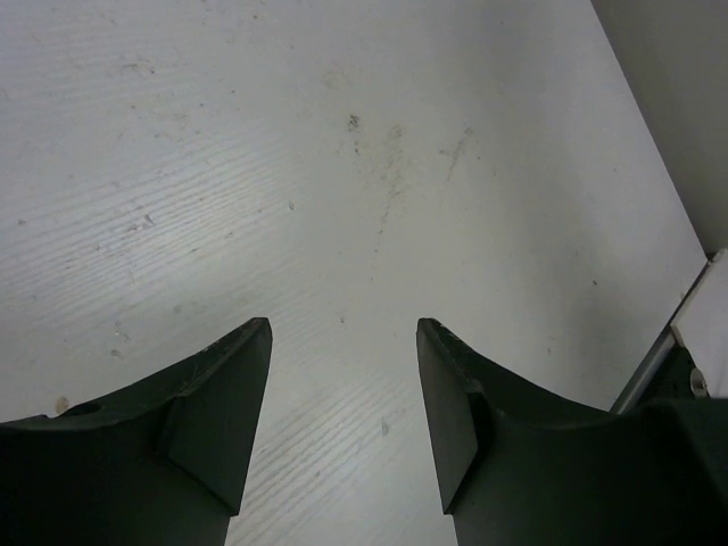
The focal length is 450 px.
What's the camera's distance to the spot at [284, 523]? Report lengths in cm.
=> 19 cm.
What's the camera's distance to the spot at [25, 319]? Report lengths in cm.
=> Maybe 16 cm.
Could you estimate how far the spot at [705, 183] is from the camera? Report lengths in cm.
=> About 50 cm.
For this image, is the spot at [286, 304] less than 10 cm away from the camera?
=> no
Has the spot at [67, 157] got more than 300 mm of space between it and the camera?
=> no
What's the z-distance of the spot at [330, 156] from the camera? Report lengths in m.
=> Looks like 0.24 m.
